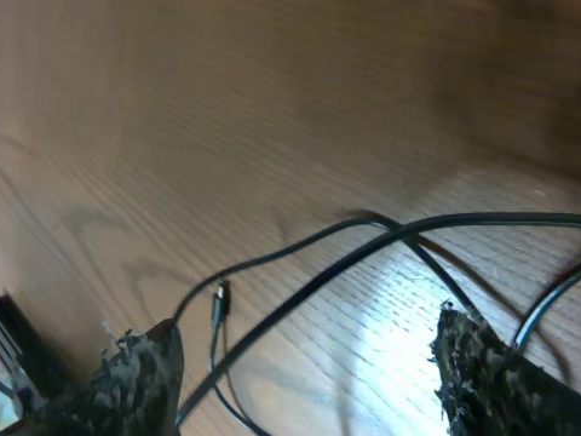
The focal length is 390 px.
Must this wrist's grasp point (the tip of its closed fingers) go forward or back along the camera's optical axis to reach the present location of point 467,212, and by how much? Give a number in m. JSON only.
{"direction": "forward", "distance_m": 0.055}

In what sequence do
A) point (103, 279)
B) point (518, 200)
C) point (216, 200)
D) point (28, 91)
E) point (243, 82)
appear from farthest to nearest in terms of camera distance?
point (28, 91) → point (103, 279) → point (216, 200) → point (243, 82) → point (518, 200)

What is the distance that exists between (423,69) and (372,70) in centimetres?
2.2

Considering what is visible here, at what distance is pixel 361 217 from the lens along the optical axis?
0.583 feet

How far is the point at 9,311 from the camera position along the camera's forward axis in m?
0.454

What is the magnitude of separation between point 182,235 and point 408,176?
154 millimetres

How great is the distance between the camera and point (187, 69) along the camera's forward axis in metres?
0.231

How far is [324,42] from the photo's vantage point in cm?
17.6

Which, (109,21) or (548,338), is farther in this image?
(109,21)

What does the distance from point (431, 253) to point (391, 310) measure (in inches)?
1.30

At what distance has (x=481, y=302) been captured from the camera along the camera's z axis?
15.2cm

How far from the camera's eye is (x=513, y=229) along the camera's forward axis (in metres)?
0.141

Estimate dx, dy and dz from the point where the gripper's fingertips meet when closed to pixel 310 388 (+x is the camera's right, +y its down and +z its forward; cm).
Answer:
(0.9, 5.6, 11.5)

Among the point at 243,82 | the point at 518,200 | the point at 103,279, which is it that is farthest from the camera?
the point at 103,279

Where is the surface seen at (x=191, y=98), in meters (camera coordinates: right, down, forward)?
(-0.058, -0.070, 0.233)

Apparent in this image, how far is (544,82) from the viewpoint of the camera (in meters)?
0.130

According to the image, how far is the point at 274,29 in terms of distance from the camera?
19.1 centimetres

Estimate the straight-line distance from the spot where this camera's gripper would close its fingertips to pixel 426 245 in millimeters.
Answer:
89

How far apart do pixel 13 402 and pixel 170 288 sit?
0.271 metres

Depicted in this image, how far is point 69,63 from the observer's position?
12.21 inches

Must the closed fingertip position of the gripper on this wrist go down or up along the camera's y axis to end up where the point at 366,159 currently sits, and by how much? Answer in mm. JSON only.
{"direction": "up", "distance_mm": 60}

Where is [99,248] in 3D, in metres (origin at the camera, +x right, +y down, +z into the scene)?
(-0.155, 0.025, 0.322)

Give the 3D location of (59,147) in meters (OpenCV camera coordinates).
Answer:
(-0.198, -0.061, 0.339)

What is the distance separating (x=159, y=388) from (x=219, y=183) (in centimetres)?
15.6

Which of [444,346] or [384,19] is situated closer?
[444,346]

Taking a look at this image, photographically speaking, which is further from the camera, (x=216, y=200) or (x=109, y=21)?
(x=109, y=21)

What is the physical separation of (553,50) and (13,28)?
42.7 cm
